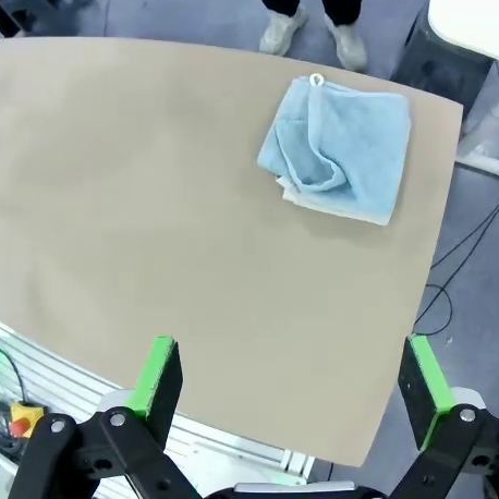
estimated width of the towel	0.204 m
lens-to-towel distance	0.527 m
